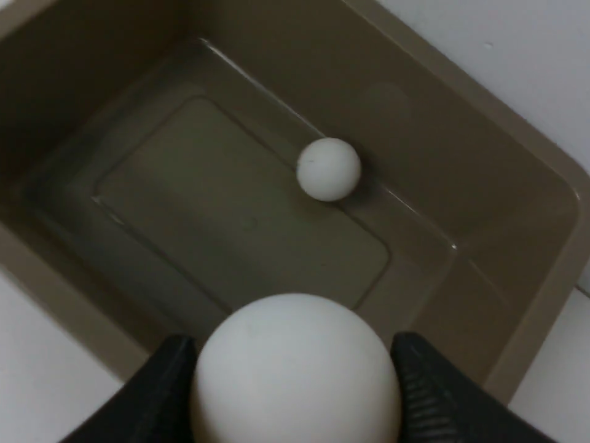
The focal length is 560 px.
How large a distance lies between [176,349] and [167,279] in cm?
23.2

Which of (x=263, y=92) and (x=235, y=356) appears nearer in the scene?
(x=235, y=356)

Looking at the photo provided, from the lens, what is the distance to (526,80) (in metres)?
0.32

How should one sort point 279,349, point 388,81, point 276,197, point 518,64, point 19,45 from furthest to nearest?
point 276,197 → point 388,81 → point 518,64 → point 19,45 → point 279,349

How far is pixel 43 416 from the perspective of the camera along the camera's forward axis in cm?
29.0

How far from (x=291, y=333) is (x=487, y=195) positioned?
290 millimetres

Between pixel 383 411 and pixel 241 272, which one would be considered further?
pixel 241 272

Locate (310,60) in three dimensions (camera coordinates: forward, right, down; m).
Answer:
(0.367, 0.010, -0.105)

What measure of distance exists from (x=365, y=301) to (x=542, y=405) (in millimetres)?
132

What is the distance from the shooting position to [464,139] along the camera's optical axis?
338 millimetres

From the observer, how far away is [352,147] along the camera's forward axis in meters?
0.40

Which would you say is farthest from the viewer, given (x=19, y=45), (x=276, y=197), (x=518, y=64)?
(x=276, y=197)

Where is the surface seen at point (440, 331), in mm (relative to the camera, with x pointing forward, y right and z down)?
(342, 89, 67)

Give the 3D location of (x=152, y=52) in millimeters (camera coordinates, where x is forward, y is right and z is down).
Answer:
(361, -93, -109)

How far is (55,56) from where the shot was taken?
0.959 feet

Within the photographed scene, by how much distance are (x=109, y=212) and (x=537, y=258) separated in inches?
9.90

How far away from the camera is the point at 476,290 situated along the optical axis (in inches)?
13.64

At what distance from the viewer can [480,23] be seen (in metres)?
0.31

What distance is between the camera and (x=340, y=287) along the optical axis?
0.36m

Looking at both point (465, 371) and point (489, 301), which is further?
point (489, 301)

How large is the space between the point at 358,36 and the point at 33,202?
0.706ft

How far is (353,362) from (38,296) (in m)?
0.15

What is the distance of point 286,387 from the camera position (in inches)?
3.54
